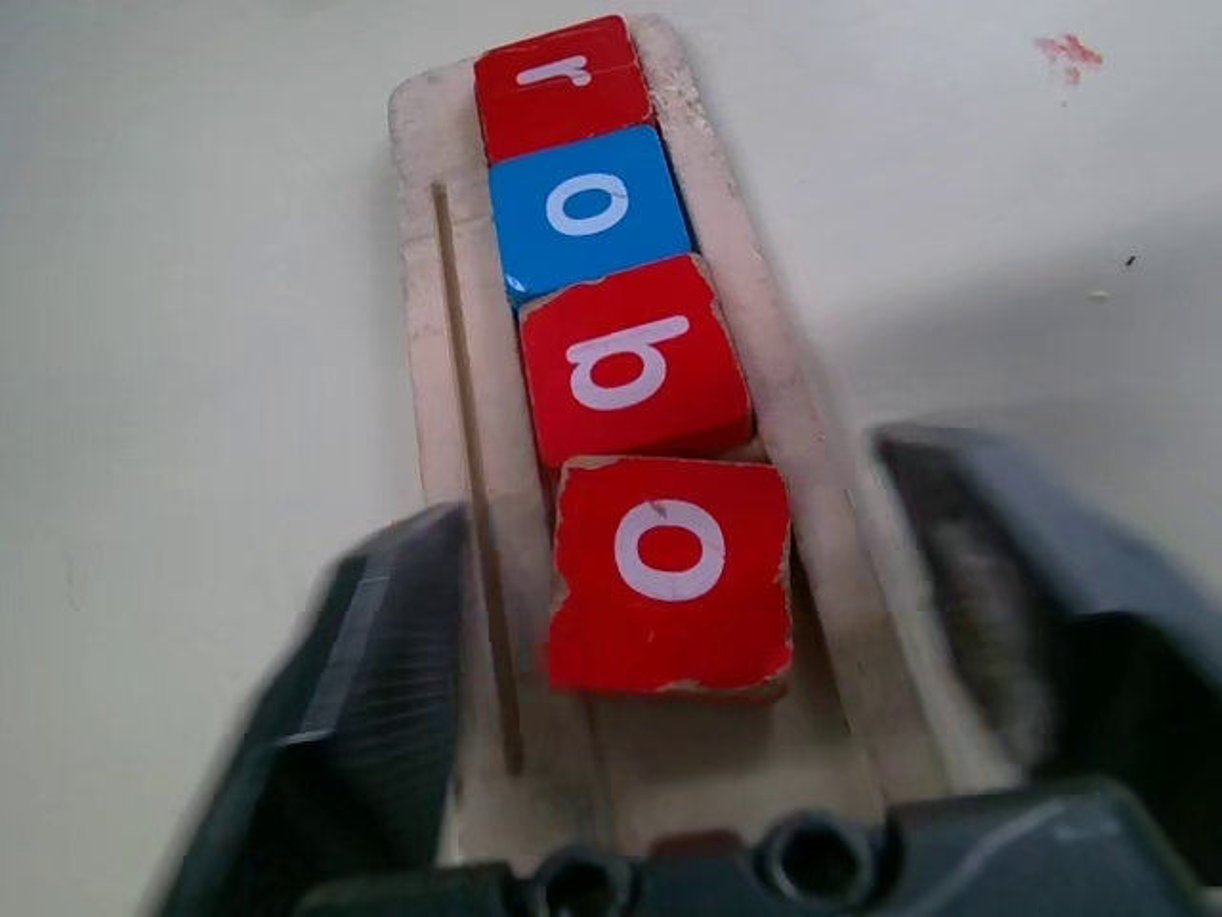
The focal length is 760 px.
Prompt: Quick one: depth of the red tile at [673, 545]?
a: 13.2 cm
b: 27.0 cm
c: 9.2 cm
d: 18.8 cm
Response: c: 9.2 cm

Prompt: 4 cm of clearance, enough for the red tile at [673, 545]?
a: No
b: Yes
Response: b: Yes

